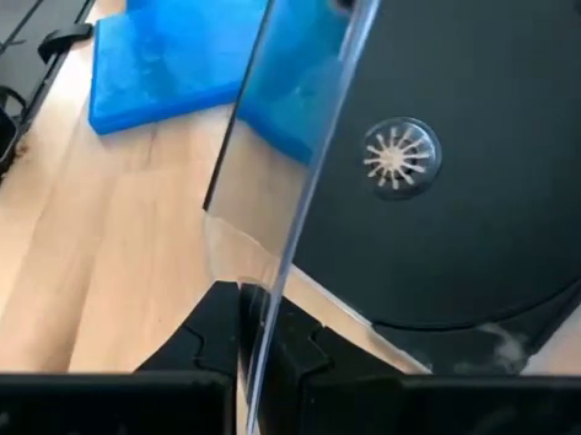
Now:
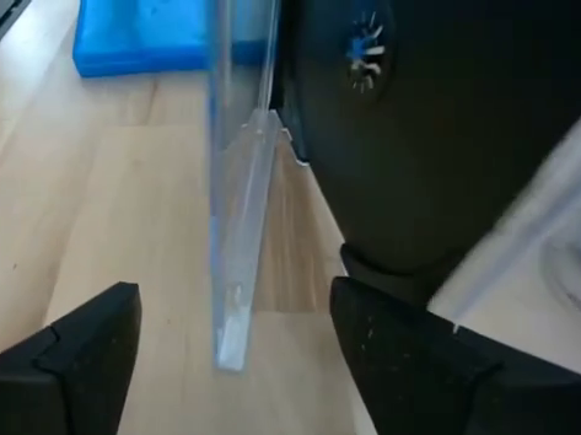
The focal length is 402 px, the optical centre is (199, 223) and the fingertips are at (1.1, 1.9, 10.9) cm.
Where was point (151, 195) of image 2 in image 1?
[151, 227]
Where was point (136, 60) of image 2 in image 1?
[140, 116]
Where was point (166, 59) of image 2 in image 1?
[162, 110]
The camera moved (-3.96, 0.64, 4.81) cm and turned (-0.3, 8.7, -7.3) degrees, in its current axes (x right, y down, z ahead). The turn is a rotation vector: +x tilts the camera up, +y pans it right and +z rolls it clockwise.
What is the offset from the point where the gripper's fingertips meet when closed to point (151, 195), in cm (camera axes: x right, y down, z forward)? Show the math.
Match in image 1: (151, 227)
Lens distortion: small
Corrected for the turn = (151, 227) rotated by (0.3, -8.7, 7.3) degrees = (88, 215)
Parallax in x = 88 - 151 = -63 px
Pixels from centre = 88 - 199 = -111 px
Depth = (focal length * move right - pixels from centre * move ahead) / parallax = (402 * (-3.96) - (-111) * 4.81) / (-63) = (-1591.92 - (-533.91)) / (-63) = -1058.01 / (-63) = 16.8 cm
Right of the camera = (x - centre x) * depth / focal length = (151 - 199) * 16.8 / 402 = -2.0 cm
Down from the camera = (y - centre y) * depth / focal length = (195 - 223) * 16.8 / 402 = -1.2 cm
Offset = (right, down, depth) - fingertips = (-2.0, -1.2, 16.8) - (1.1, 1.9, 10.9) = (-3.1, -3.1, 5.9) cm
Is that point where the fingertips would close? no
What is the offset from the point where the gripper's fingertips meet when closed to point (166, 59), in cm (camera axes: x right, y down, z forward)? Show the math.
Match in image 1: (162, 110)
Lens distortion: small
Corrected for the turn = (162, 110) rotated by (0.3, -8.7, 7.3) degrees = (115, 97)
Parallax in x = 115 - 166 = -51 px
Pixels from centre = 115 - 199 = -84 px
Depth = (focal length * move right - pixels from centre * move ahead) / parallax = (402 * (-3.96) - (-84) * 4.81) / (-51) = (-1591.92 - (-404.04)) / (-51) = -1187.88 / (-51) = 23.3 cm
Right of the camera = (x - centre x) * depth / focal length = (166 - 199) * 23.3 / 402 = -1.9 cm
Down from the camera = (y - centre y) * depth / focal length = (59 - 223) * 23.3 / 402 = -9.5 cm
Offset = (right, down, depth) - fingertips = (-1.9, -9.5, 23.3) - (1.1, 1.9, 10.9) = (-3.0, -11.4, 12.4) cm
Is that point where the fingertips would close? no
